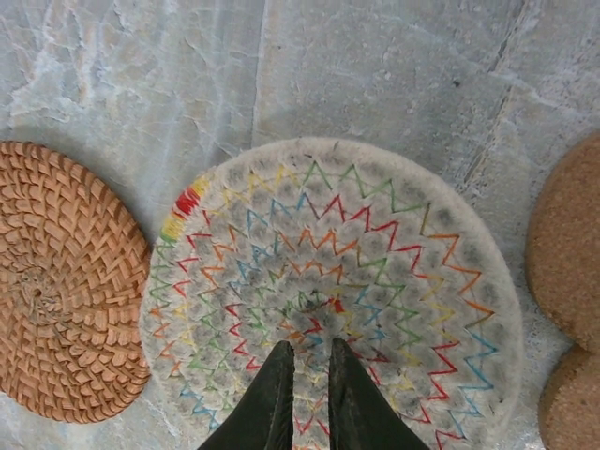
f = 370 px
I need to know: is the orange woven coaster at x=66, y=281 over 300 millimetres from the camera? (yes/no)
no

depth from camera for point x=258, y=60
97 millimetres

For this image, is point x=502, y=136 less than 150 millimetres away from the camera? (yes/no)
yes

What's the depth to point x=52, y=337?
134 millimetres

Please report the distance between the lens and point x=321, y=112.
95 millimetres

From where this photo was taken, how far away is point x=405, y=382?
91 millimetres

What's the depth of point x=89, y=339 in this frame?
129 millimetres

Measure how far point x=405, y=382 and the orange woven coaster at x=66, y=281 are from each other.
115 millimetres

